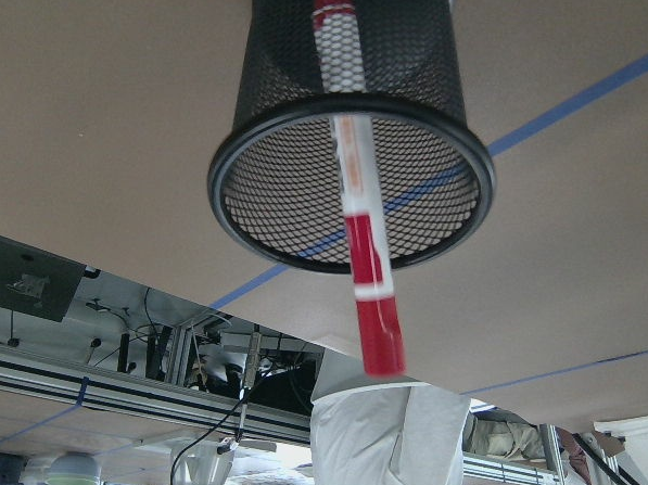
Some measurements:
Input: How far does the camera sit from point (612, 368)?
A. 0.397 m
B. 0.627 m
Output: B.
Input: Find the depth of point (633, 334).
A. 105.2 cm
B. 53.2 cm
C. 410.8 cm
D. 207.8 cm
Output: B.
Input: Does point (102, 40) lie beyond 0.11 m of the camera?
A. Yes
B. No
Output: A.
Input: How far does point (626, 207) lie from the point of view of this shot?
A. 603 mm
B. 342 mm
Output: B.
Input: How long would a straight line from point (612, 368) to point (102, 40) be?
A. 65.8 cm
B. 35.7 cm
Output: A.
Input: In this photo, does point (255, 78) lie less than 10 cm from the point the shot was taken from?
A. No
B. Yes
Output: A.
